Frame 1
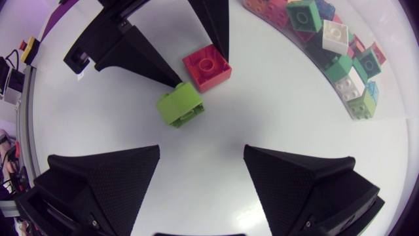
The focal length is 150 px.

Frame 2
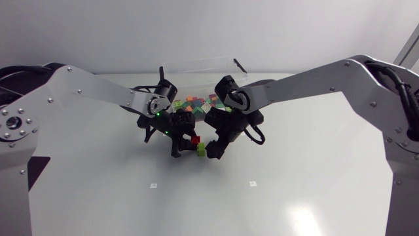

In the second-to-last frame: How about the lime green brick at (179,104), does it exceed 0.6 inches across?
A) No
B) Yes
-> B) Yes
